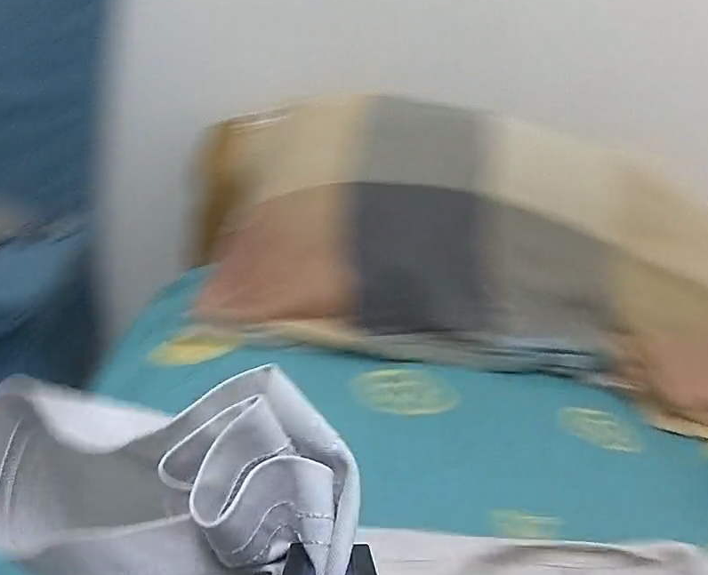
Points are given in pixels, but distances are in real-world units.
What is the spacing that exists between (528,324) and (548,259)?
8.6 centimetres

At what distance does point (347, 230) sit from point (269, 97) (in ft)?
1.144

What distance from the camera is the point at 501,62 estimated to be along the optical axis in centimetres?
90.1

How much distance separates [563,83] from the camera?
905 mm

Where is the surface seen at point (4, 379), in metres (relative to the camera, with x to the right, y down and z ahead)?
(-0.376, 0.088, 0.639)

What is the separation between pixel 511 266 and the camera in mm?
699

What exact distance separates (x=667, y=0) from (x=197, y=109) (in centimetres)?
72.4

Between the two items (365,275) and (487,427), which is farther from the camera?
(365,275)

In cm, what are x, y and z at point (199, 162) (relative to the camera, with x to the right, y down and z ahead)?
(-19.6, -16.6, 83.4)

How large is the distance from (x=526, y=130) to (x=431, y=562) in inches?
23.58

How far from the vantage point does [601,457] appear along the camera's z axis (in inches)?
20.25

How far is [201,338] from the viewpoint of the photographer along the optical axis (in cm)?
58.3

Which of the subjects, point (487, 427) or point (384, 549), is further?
point (487, 427)

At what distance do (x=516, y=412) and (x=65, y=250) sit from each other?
56.1 centimetres

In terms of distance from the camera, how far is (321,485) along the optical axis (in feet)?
0.438

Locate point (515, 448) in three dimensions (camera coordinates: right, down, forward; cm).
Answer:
(12.8, 12.4, 50.1)

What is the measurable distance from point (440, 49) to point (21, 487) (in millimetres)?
869

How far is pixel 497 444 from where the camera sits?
503 millimetres

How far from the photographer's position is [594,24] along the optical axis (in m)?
0.881

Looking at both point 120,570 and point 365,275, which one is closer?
point 120,570

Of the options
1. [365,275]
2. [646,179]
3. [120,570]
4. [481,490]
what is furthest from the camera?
[646,179]

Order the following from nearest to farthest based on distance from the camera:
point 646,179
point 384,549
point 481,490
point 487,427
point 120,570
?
point 120,570 → point 384,549 → point 481,490 → point 487,427 → point 646,179

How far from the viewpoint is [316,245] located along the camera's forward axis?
668 mm
